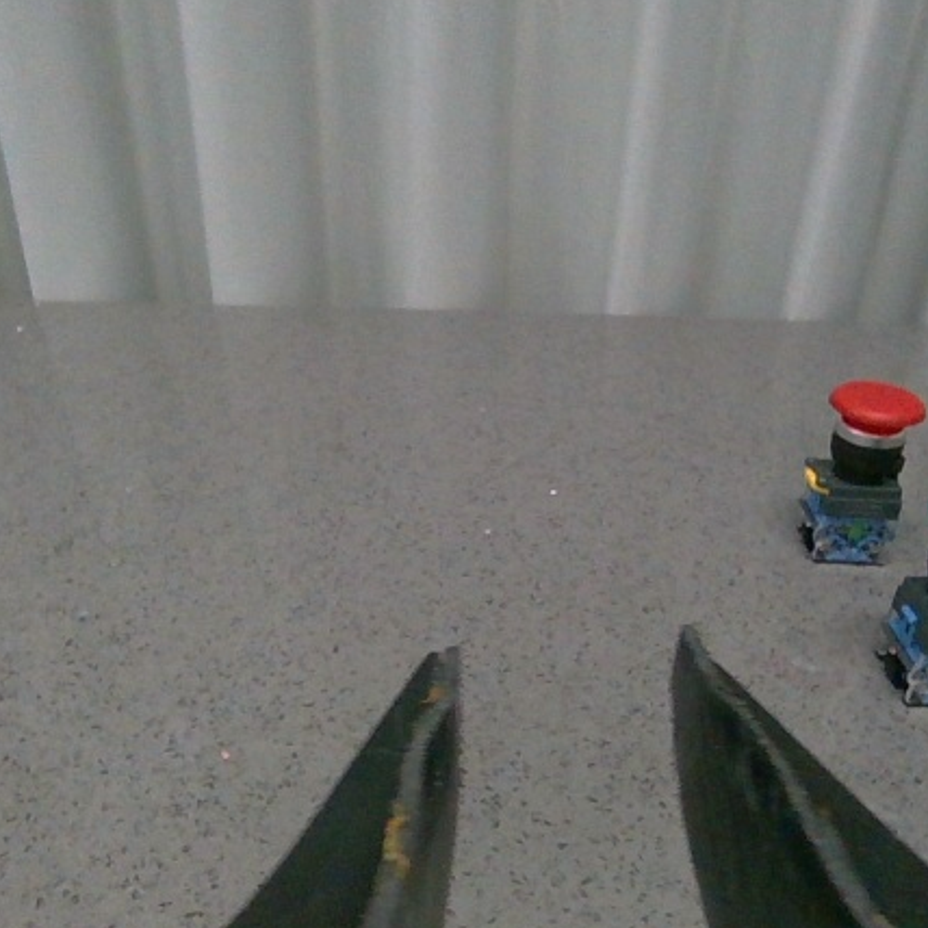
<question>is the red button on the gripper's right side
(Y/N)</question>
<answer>Y</answer>
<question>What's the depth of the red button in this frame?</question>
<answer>34.9 centimetres</answer>
